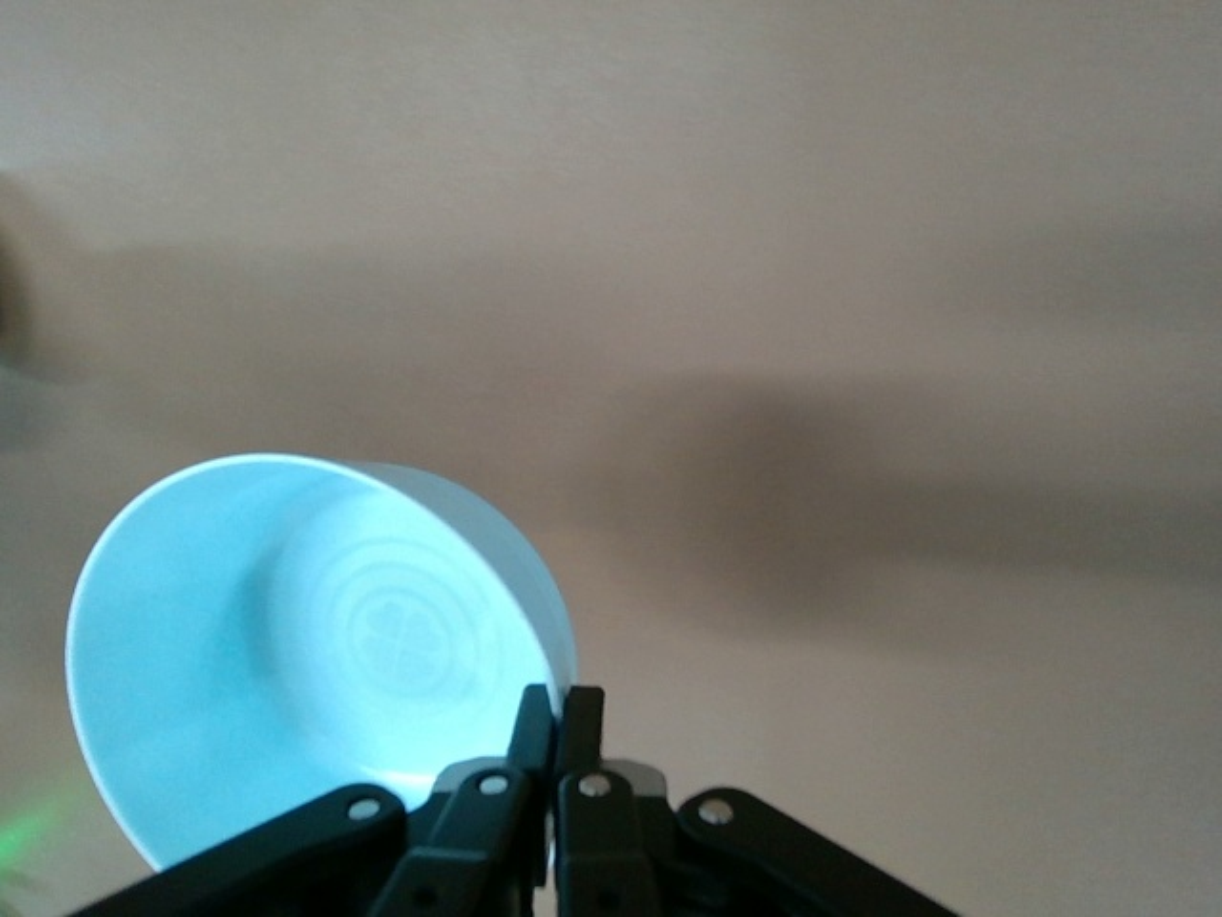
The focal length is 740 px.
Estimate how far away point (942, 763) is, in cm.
34.0
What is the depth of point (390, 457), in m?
0.377
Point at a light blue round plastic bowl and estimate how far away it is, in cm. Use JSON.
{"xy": [294, 625], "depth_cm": 19.8}
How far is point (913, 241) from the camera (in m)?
0.264
